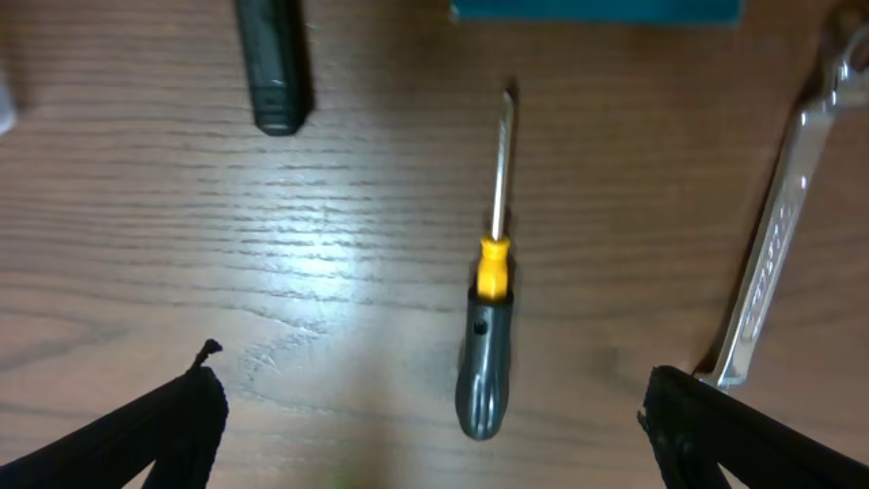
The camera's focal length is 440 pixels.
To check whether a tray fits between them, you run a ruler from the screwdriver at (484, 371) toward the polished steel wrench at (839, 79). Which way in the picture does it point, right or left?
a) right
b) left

a)

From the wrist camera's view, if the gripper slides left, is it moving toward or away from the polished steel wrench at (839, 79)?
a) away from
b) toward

a)

